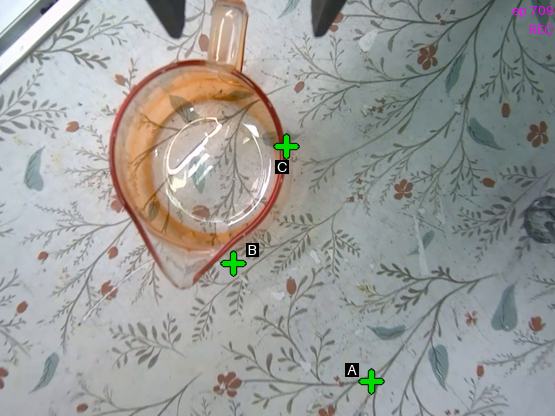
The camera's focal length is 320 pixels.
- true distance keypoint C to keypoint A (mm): 171
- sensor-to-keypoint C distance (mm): 221
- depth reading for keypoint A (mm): 241
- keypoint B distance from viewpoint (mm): 222
